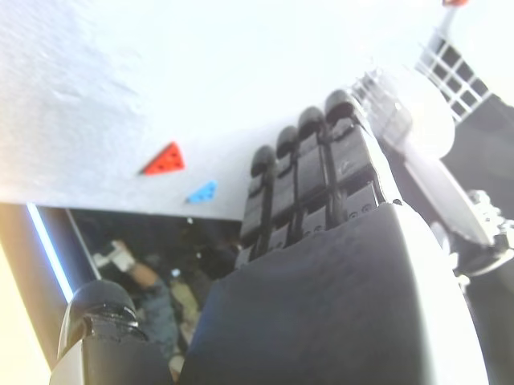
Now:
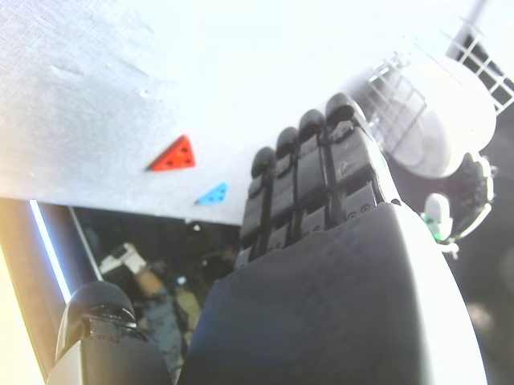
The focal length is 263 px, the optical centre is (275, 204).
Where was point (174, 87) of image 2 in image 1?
[163, 102]
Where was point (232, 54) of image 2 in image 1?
[214, 70]
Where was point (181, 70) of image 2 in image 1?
[169, 87]
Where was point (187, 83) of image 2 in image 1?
[174, 97]
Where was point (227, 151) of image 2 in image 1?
[214, 154]
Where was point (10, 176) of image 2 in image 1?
[17, 185]
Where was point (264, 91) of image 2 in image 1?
[246, 99]
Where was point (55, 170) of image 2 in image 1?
[56, 178]
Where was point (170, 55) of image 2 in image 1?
[158, 75]
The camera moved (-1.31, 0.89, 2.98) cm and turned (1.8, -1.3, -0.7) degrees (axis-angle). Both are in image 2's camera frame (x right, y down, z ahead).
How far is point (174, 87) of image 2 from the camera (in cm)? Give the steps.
Match in image 1: (163, 102)
Lens distortion: small
Without the rotation = (163, 102) rotated by (-1.8, 1.3, 0.7) degrees = (172, 111)
Disparity in y = 111 - 87 = 24 px
Pixels from centre = 111 - 204 = -93 px
Depth = (focal length * move down - pixels from centre * move ahead) / disparity = (263 * 0.89 - (-93) * 2.98) / 24 = (234.07 - (-277.14)) / 24 = 511.21 / 24 = 21.3 cm
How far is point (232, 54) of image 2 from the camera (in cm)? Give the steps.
Match in image 1: (214, 70)
Lens distortion: small
Without the rotation = (214, 70) rotated by (-1.8, 1.3, 0.7) degrees = (223, 80)
Disparity in y = 80 - 54 = 26 px
Pixels from centre = 80 - 204 = -124 px
Depth = (focal length * move down - pixels from centre * move ahead) / disparity = (263 * 0.89 - (-124) * 2.98) / 26 = (234.07 - (-369.52)) / 26 = 603.59 / 26 = 23.2 cm
